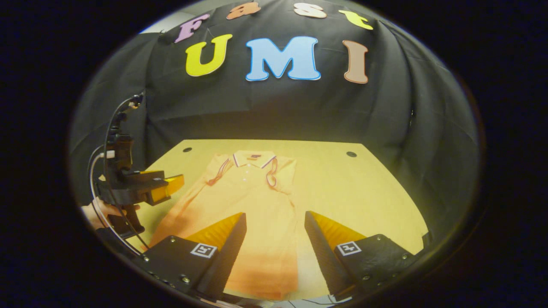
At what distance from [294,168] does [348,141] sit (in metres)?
0.435

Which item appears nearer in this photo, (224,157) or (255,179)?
(255,179)

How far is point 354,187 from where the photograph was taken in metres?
0.390

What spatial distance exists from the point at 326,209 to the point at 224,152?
0.502m

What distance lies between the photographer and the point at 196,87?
56.1 cm

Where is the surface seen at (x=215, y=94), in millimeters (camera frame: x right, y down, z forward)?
(-306, -375, 589)

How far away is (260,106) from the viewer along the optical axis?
62.2 centimetres

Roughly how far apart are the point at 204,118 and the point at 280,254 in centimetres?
77.8

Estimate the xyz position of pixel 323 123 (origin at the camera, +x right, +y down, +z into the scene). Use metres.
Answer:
(0.251, -0.201, 0.650)

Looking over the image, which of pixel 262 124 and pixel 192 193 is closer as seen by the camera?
pixel 192 193

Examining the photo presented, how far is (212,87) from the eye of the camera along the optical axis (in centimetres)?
56.6

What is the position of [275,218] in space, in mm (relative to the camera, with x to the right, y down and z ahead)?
(3, 168, 306)

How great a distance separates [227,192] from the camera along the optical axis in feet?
1.244

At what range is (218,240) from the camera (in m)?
0.081

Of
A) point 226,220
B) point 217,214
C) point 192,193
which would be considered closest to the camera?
point 226,220

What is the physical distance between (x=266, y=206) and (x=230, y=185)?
0.142 meters

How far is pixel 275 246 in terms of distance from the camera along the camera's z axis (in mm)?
237

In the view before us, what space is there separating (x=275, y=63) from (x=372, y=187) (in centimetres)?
70.2

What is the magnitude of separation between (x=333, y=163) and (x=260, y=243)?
0.433m

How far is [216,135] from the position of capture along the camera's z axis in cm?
73.0

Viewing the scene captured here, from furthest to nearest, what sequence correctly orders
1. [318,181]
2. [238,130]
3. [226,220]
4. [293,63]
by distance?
[238,130] > [293,63] > [318,181] > [226,220]

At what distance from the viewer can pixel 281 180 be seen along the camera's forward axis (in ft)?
1.382

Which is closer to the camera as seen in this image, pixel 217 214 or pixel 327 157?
pixel 217 214
